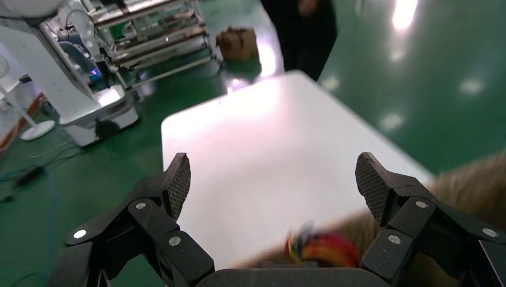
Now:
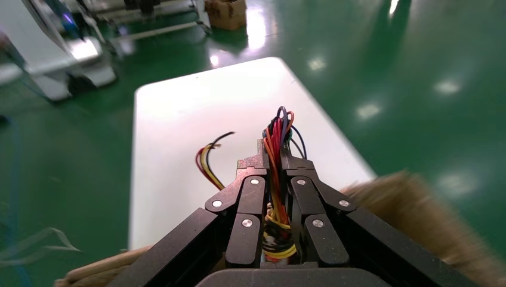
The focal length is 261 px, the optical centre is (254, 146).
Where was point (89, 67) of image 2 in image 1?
[115, 112]
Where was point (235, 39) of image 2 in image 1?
[248, 67]
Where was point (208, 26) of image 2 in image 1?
[221, 59]
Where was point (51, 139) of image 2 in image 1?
[83, 183]
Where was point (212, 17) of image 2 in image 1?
[224, 51]
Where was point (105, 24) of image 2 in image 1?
[127, 72]
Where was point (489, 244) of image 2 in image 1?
out of view
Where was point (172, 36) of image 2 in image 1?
[188, 74]
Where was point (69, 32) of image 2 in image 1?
[95, 83]
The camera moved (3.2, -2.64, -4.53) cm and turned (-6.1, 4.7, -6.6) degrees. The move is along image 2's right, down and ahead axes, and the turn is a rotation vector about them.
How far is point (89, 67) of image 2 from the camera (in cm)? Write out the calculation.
In image 1: (115, 112)
Lens distortion: small
With the camera's turn undone = (115, 112) rotated by (6.1, -4.7, 6.6) degrees = (89, 62)
Disparity in y = 62 - 67 = -5 px, too small to triangulate
Depth ≈ 224.1 cm
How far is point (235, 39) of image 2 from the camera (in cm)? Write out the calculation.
In image 1: (248, 67)
Lens distortion: small
With the camera's turn undone = (248, 67) rotated by (6.1, -4.7, 6.6) degrees = (237, 34)
Disparity in y = 34 - 39 = -5 px, too small to triangulate
Depth ≈ 284.1 cm
